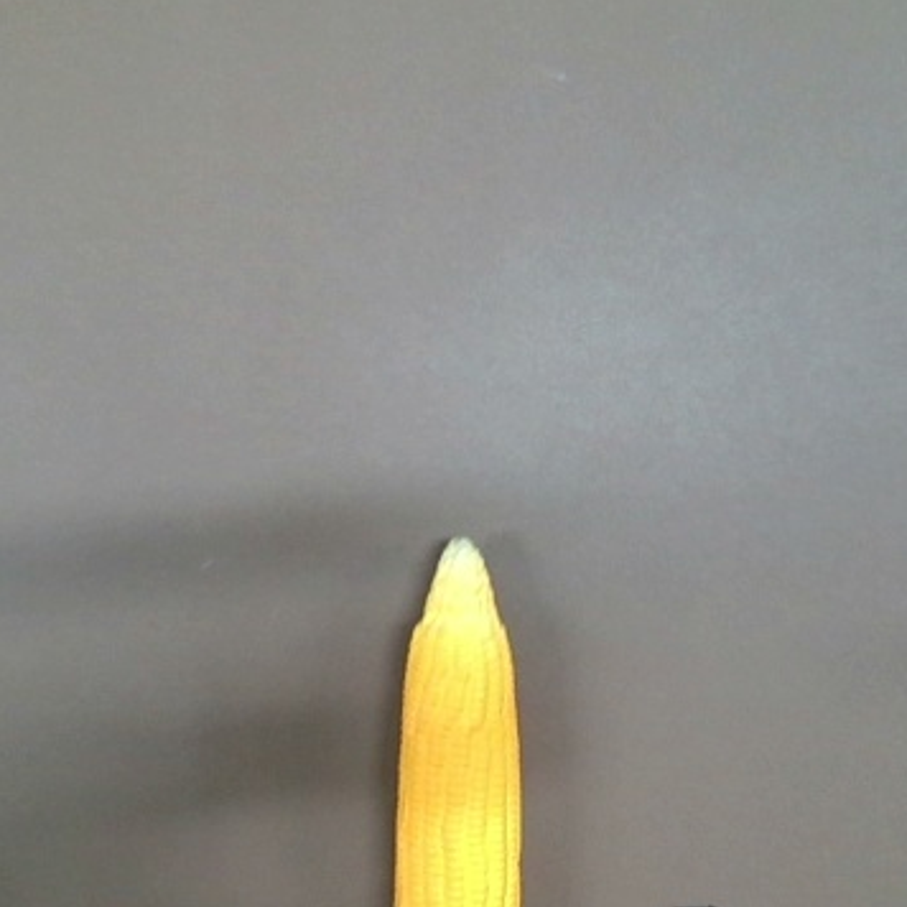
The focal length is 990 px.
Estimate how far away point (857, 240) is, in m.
0.373
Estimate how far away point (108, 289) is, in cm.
38.1
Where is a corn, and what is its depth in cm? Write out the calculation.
Position in the image: (457, 898)
Edges: (398, 799), (517, 803)
Size in the image = sqrt((517 - 398)^2 + (803 - 799)^2) = 119 px
Real size: about 4.5 cm
Distance from the camera = focal length * real size / size in the image = 990 * 4.5 / 119 = 37.4 cm
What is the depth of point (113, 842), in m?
0.410
